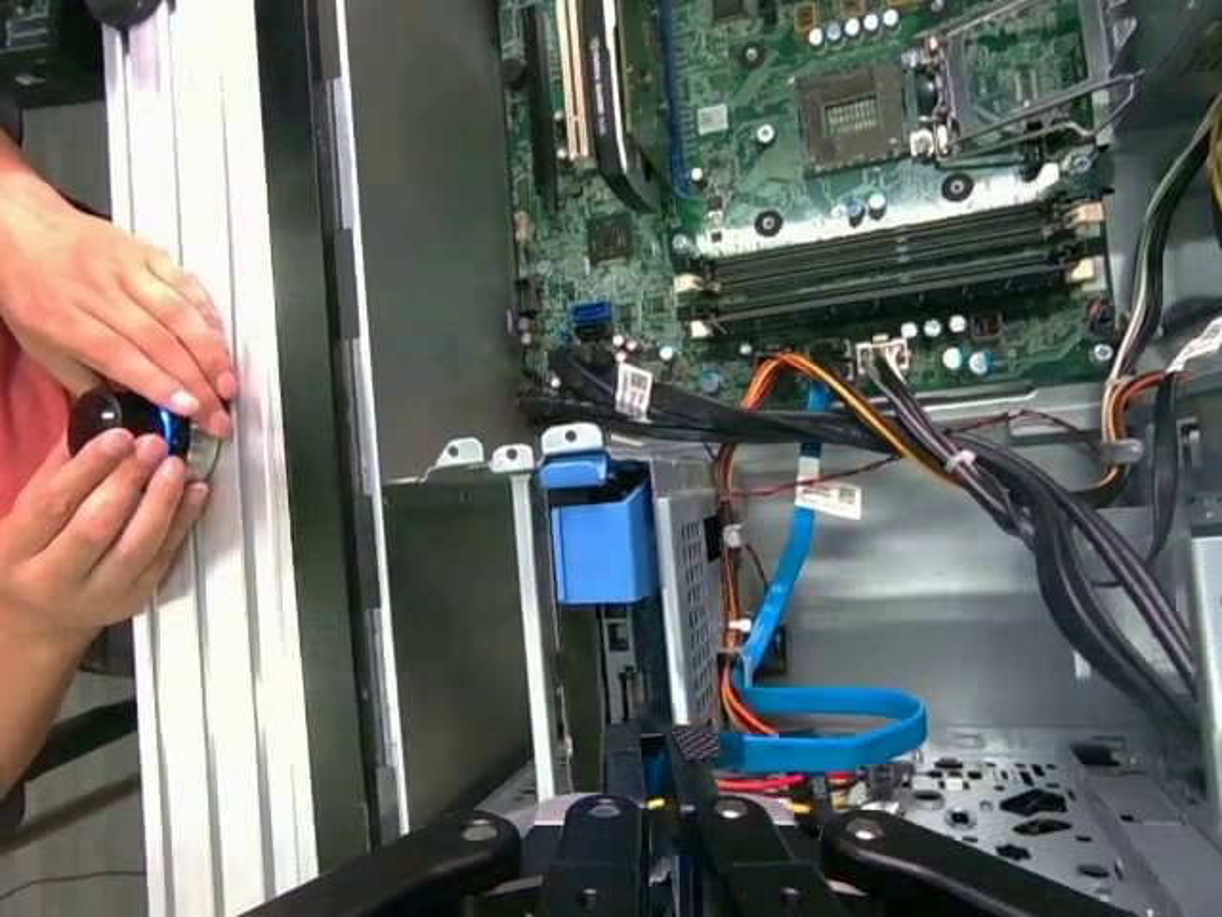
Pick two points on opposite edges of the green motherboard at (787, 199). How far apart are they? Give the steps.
Physical size ≈ 24.7 cm
Edge pixels: (514, 199), (1098, 199)
Apparent size = 1098 - 514 = 584 px
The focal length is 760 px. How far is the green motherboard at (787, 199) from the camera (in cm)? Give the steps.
Depth = focal length · physical size / apparent size = 760 · 24.7 / 584 = 32.1 cm
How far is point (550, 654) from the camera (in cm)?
21.5
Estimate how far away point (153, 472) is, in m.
0.420
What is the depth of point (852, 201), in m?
0.310
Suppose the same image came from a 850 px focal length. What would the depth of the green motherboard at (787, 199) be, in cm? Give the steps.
Depth = focal length · physical size / apparent size = 850 · 24.7 / 584 = 36.0 cm
